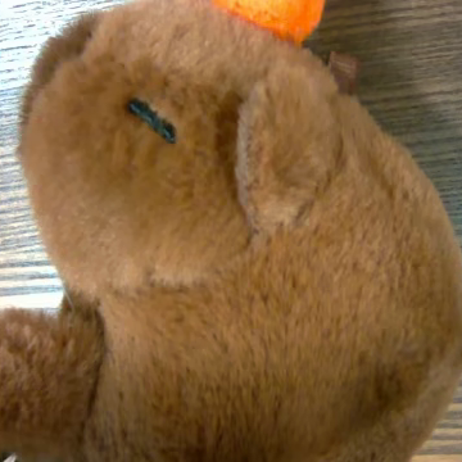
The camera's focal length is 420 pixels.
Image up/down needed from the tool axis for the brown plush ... Up
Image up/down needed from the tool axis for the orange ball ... Up
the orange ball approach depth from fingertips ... 1.1cm
